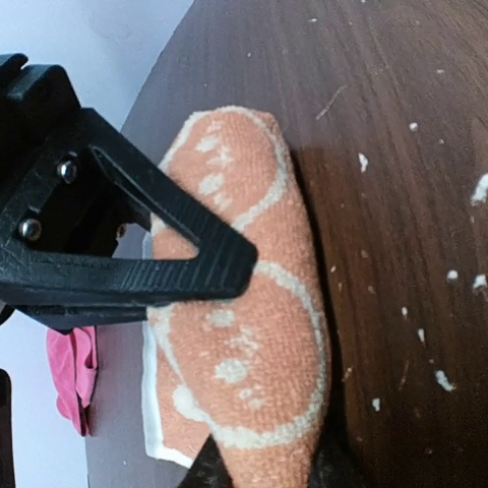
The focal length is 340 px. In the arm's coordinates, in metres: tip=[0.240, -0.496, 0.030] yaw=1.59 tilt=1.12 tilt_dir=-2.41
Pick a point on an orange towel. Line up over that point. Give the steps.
Orange towel: pixel (241, 371)
Where the gripper would land: (308, 426)
Error right in the image ≈ 0.015 m (as if seen from straight overhead; perspective puts the point's pixel left of the landing spot)
Error up in the image ≈ 0.019 m
Image right, in the arm's axes = (cos(yaw), sin(yaw)) = (cos(1.59), sin(1.59)) = (-0.019, 1.000)
Image up, in the arm's axes = (-sin(yaw), cos(yaw)) = (-1.000, -0.019)
Move = error right * image right + error up * image up = 0.015 * (-0.019, 1.000) + 0.019 * (-1.000, -0.019) = (-0.019, 0.015) m
Target = tip + move = (0.240, -0.496) + (-0.019, 0.015) = (0.221, -0.481) m
Distance to move = sqrt((-0.019)^2 + 0.015^2) = 0.024 m
Lined up to begin with (within 0.02 m)? 0.024 >= 0.02, so no
